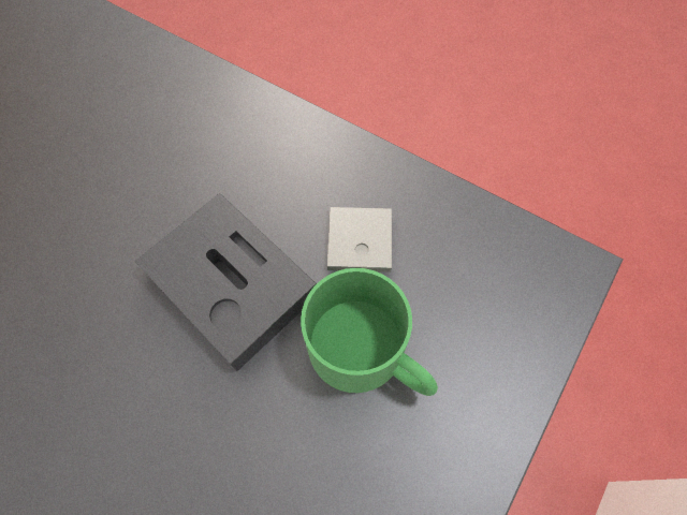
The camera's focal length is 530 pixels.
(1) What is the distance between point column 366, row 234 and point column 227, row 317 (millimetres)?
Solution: ~150 mm
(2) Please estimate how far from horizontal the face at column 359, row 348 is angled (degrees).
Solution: ~0°
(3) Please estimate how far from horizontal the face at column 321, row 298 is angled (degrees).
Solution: ~90°
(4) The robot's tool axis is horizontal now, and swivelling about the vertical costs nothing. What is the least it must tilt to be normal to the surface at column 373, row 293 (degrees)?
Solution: ~0°
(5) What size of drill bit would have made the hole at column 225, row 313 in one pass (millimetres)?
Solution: ~27 mm
